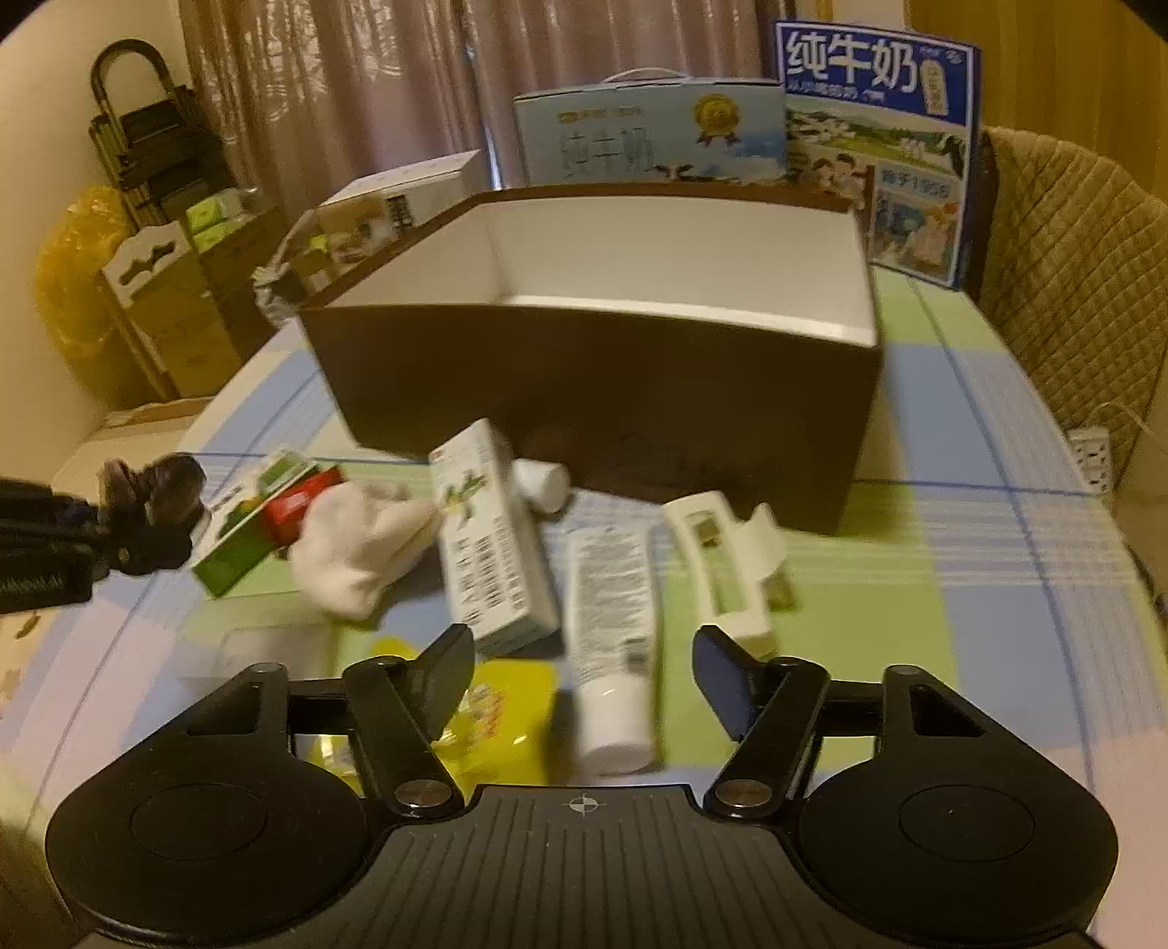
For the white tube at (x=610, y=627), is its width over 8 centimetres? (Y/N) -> N
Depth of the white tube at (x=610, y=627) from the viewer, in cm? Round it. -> 24 centimetres
